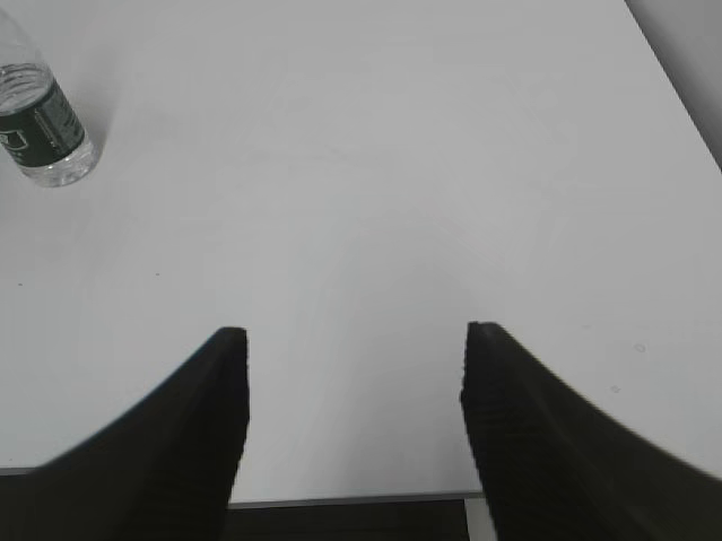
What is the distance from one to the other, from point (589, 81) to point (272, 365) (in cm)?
40.2

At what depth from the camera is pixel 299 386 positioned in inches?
14.01

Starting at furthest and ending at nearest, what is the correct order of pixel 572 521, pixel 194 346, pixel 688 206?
pixel 688 206 > pixel 194 346 > pixel 572 521

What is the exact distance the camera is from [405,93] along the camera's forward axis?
0.513 m

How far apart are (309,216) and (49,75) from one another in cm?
19.7

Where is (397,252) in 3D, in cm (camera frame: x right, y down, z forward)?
(2.7, -1.4, 41.4)

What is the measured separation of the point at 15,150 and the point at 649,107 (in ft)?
1.712

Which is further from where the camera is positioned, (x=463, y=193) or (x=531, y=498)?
(x=463, y=193)

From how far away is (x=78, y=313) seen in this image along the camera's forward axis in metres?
0.380

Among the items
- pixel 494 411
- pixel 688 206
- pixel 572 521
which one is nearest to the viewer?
pixel 572 521

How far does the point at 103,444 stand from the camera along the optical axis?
77mm

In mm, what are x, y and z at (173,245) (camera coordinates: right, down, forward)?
(-139, -19, 412)

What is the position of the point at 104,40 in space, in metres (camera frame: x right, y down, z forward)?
(-0.253, -0.227, 0.544)

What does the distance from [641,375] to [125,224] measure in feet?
1.243

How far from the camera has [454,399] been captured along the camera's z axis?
353 millimetres

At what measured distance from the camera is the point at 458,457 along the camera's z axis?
0.334m

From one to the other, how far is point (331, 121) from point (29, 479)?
1.474 ft

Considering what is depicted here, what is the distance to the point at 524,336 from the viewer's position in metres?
0.378

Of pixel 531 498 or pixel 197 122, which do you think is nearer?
pixel 531 498

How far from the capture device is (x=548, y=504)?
7.6cm

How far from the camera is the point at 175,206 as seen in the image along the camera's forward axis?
433mm

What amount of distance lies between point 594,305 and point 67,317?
363 mm

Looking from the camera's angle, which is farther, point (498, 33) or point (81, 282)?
point (498, 33)
